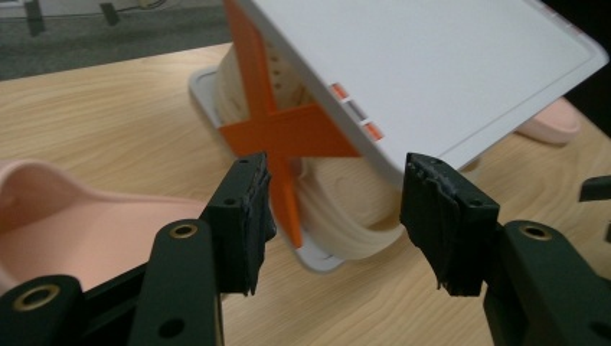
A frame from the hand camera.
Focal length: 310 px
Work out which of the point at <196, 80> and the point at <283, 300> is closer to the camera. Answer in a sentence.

Weighing the point at <196, 80> against the point at <283, 300> for camera distance, the nearer is the point at <283, 300>.

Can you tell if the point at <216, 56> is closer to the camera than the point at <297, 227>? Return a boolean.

false

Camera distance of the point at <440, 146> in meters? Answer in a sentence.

The z-distance from the camera to the point at <440, 146> is 0.148 metres.

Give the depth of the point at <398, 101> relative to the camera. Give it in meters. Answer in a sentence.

The camera sees the point at <398, 101> at a depth of 0.156 metres.

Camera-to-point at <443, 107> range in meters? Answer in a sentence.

The range from the camera to the point at <443, 107> is 0.163 metres.

